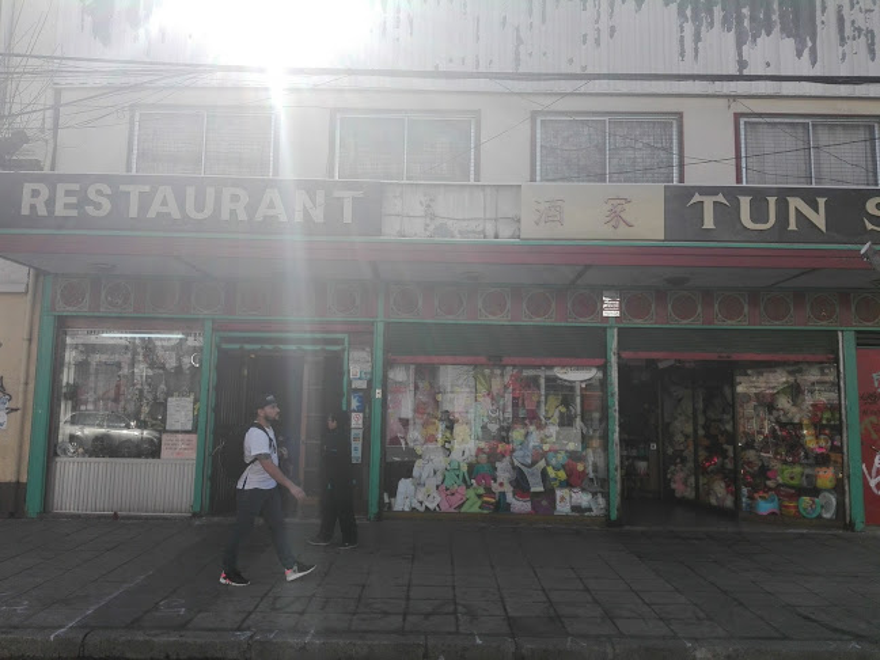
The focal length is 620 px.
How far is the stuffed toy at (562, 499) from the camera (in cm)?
850.0
